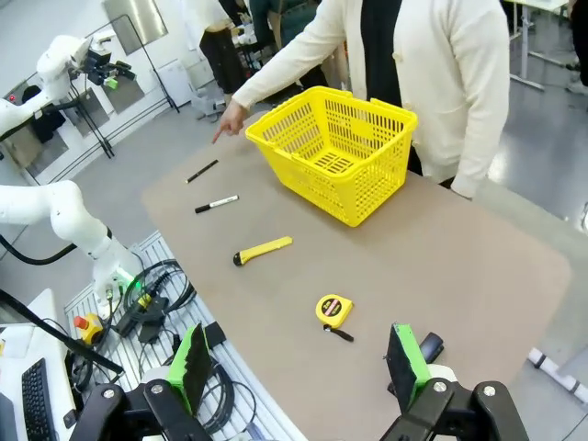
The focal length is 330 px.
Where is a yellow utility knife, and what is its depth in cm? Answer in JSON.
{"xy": [243, 256], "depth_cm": 76.6}
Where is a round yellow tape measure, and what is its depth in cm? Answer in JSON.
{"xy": [333, 308], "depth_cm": 60.7}
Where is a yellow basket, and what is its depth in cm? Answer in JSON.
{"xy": [337, 147], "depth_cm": 92.8}
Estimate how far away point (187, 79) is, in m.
3.95
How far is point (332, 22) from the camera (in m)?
0.79
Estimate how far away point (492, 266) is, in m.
0.58
